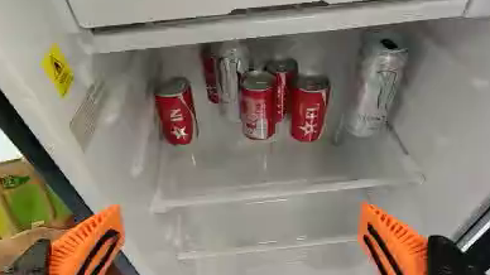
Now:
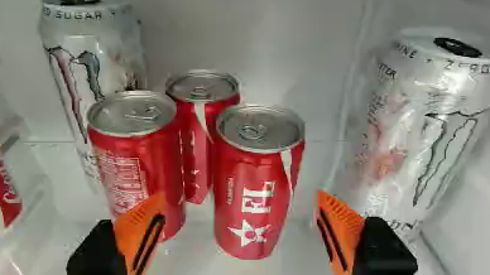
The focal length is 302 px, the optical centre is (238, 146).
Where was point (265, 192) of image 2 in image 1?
[315, 108]
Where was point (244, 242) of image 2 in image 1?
[306, 133]
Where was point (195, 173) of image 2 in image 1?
[280, 106]
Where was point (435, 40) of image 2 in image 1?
[381, 41]
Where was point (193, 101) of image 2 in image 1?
[279, 73]
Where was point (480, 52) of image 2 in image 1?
[397, 46]
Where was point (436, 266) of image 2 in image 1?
[395, 139]
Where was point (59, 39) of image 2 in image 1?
[225, 53]
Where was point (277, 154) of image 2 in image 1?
[319, 92]
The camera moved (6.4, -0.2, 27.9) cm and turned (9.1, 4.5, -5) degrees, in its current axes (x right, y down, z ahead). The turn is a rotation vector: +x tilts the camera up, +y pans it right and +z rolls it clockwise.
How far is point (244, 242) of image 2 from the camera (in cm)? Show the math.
In image 1: (306, 133)
Lens distortion: small
Without the rotation = (306, 133) rotated by (-9.1, -4.5, 5) degrees = (281, 186)
Shift in y = 186 - 242 = -56 px
Pixels from centre = 186 - 146 = 40 px
Depth = (focal length · move down - pixels from centre · move ahead) / shift = (302 · (-0.2) - 40 · 27.9) / (-56) = (-60.4 - 1116) / (-56) = -1176.4 / (-56) = 21.0 cm
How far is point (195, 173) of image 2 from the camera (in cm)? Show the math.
In image 1: (280, 106)
Lens distortion: small
Without the rotation = (280, 106) rotated by (-9.1, -4.5, 5) degrees = (257, 157)
Shift in x = 257 - 195 = 62 px
Pixels from centre = 257 - 238 = 19 px
Depth = (focal length · move right - pixels from centre · move ahead) / shift = (302 · 6.4 - 19 · 27.9) / 62 = (1932.8 - 530.1) / 62 = 1402.7 / 62 = 22.6 cm
